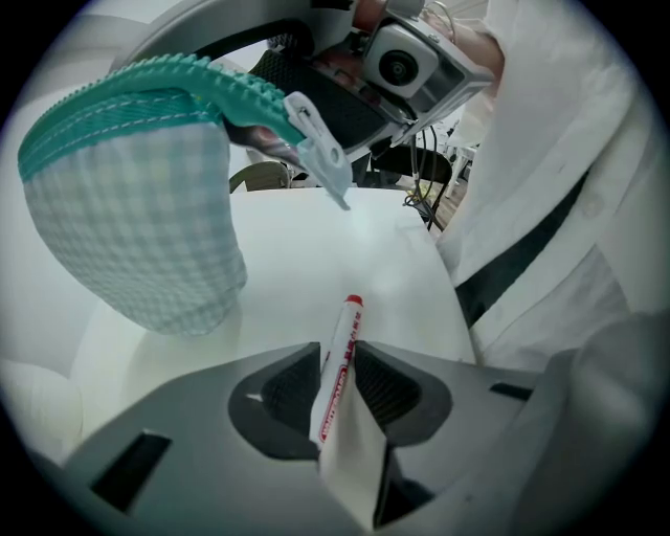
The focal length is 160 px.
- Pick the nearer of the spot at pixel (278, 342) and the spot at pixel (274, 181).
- The spot at pixel (278, 342)
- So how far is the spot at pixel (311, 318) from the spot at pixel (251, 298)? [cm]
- 6.3 cm
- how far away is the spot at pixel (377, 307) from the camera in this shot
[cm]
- 13.6 cm
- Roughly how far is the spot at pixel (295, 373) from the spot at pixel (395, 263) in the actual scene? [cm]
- 14.4 cm
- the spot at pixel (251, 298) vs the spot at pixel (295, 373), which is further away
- The spot at pixel (251, 298)
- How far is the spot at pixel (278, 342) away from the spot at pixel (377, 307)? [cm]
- 8.8 cm
